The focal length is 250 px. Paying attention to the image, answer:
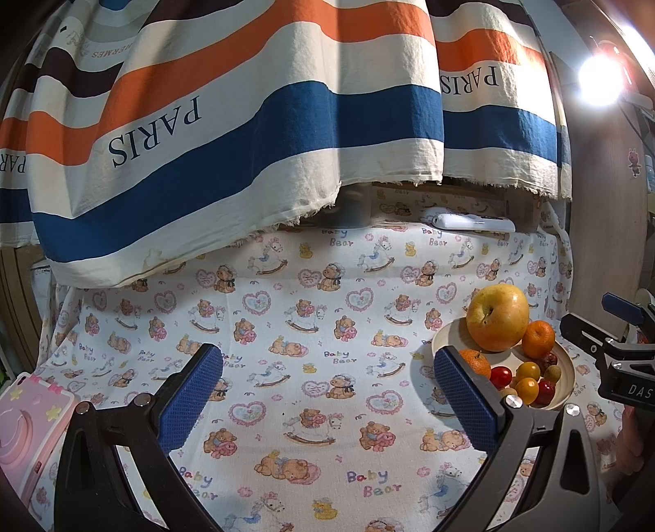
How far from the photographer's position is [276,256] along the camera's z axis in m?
0.290

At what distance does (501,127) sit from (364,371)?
0.365 metres

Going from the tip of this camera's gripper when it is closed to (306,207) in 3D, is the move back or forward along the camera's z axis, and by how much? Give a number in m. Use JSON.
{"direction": "forward", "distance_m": 0.058}

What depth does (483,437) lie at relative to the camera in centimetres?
5.5

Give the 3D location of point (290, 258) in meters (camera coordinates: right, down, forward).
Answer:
(-0.043, -0.018, 0.293)

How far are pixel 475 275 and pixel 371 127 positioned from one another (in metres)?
0.259

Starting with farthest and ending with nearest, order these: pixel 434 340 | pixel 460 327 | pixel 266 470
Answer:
pixel 460 327 → pixel 434 340 → pixel 266 470

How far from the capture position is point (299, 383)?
0.247 meters

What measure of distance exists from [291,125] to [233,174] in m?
0.075

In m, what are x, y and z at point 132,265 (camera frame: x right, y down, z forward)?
(-0.209, -0.009, 0.213)

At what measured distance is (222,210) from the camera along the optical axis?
219 millimetres

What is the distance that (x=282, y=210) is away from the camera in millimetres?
186

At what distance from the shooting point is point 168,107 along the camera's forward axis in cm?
19.2

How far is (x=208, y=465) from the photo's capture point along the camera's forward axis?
0.138 meters

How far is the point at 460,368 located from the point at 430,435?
139mm

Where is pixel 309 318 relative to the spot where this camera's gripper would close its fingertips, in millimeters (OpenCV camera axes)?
(-21, 24, 190)

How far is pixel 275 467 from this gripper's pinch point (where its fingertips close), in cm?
12.0

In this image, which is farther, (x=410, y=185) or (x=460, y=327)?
(x=410, y=185)

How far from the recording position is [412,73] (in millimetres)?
194

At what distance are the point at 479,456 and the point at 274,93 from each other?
0.344m

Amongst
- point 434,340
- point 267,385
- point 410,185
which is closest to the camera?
point 267,385

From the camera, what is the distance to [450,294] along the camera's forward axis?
0.338 meters

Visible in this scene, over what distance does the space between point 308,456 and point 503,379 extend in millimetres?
201

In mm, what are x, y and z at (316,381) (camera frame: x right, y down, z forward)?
(-10, 115, 251)

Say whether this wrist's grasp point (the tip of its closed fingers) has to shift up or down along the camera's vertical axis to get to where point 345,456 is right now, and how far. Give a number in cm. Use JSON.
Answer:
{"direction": "down", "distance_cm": 10.8}

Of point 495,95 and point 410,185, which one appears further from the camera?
point 410,185

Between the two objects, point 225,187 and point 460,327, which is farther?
point 460,327
